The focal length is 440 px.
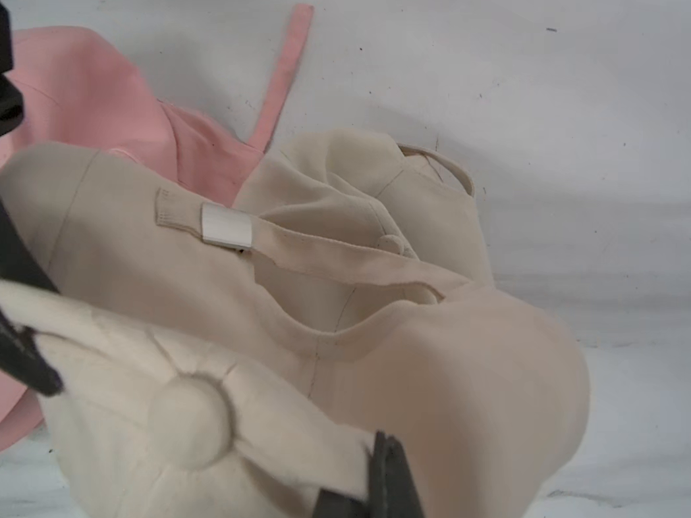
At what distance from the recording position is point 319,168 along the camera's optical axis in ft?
0.949

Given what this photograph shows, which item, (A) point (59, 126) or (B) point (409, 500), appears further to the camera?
(A) point (59, 126)

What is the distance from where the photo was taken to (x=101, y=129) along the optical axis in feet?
0.971

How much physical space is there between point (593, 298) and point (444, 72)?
214 mm

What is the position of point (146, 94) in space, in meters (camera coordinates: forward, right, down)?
(0.316, -0.141, -0.111)

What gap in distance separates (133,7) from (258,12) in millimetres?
117

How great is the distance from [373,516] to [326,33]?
392mm

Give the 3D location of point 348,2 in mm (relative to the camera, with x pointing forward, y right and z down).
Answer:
(397, 4, -225)

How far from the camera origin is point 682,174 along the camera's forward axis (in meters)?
0.344

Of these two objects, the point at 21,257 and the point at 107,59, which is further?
the point at 107,59

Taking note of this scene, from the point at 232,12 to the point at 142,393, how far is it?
0.388 meters

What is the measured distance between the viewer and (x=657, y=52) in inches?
14.45

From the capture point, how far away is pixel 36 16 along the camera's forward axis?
411 millimetres

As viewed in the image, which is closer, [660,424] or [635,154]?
[660,424]

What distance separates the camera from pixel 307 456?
0.305ft

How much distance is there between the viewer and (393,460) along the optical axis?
9.0cm

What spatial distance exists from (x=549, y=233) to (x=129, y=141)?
31.6 centimetres

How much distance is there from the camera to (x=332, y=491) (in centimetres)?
8.3

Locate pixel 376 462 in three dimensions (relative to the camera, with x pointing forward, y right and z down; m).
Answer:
(0.090, 0.006, 0.037)

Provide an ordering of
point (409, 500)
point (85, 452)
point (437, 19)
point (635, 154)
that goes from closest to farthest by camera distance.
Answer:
point (409, 500), point (85, 452), point (635, 154), point (437, 19)

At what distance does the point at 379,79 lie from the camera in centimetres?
37.9

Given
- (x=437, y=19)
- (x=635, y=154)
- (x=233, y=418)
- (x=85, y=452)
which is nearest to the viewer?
(x=233, y=418)

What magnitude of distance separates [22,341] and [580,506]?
33.5 centimetres
